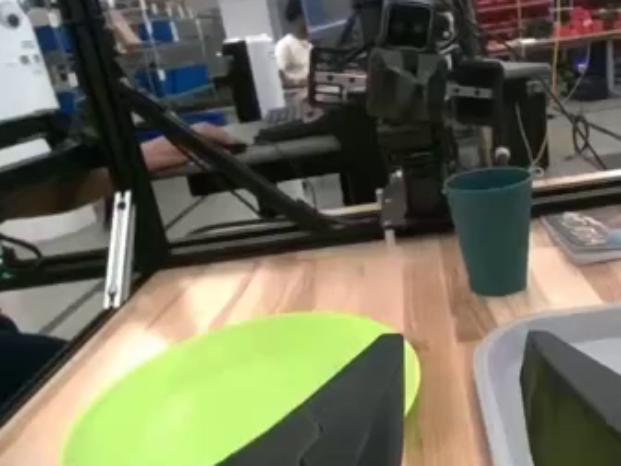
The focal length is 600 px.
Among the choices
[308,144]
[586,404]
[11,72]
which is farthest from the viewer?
[11,72]

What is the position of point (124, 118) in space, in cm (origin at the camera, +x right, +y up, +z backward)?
(-19.7, 12.3, -69.0)

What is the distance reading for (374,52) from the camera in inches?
21.46

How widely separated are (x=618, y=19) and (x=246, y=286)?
471.8 cm

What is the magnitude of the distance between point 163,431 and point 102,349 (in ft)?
0.579

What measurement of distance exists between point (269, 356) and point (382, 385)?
0.414 m

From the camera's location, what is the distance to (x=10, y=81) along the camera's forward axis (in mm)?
3843

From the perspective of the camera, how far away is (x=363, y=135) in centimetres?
103.7

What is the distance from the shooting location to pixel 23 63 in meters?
3.892

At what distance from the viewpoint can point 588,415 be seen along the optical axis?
0.069 metres

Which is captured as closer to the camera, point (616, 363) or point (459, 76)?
point (616, 363)

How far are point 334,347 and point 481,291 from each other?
153mm

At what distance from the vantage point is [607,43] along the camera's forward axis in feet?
14.565

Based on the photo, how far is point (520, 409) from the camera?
36.9 cm

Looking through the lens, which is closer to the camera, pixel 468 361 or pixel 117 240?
pixel 468 361

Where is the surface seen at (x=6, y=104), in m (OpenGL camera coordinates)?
(-1.765, 0.755, -3.846)

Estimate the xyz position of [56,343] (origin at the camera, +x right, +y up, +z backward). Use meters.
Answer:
(-0.236, -0.105, -0.600)

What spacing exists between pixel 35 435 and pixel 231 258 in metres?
0.326

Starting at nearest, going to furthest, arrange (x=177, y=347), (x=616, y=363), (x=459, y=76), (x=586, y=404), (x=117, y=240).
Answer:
(x=586, y=404) < (x=616, y=363) < (x=177, y=347) < (x=459, y=76) < (x=117, y=240)

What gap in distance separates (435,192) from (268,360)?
0.331 metres

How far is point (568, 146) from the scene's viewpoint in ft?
11.550

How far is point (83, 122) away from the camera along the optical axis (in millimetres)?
725
